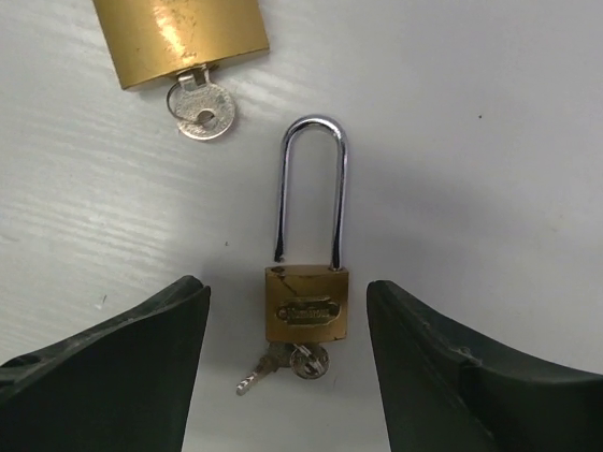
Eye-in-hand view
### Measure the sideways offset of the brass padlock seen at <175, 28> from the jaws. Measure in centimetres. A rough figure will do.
Should be 3 centimetres to the left.

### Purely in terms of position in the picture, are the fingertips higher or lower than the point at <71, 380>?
In the picture, the fingertips appear higher than the point at <71, 380>.

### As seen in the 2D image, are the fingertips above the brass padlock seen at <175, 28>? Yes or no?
No.

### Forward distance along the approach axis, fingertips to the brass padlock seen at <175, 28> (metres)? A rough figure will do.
Still 0.04 metres.

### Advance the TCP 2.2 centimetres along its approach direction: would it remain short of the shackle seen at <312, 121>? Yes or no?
Yes

